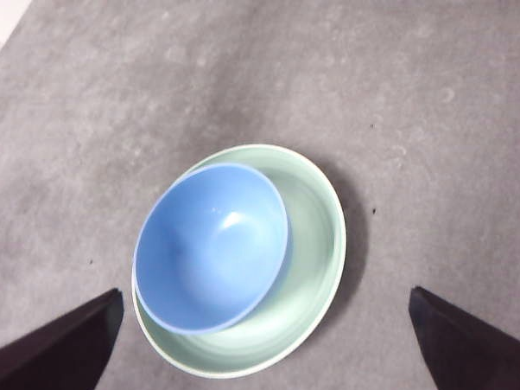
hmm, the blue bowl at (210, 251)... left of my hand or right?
left
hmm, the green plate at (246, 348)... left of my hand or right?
left
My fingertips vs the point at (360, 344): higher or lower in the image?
higher
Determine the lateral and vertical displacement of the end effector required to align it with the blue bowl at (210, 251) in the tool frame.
5.2 cm to the left and 9.6 cm down
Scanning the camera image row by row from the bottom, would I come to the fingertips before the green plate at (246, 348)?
no
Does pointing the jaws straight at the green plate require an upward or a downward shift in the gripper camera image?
down
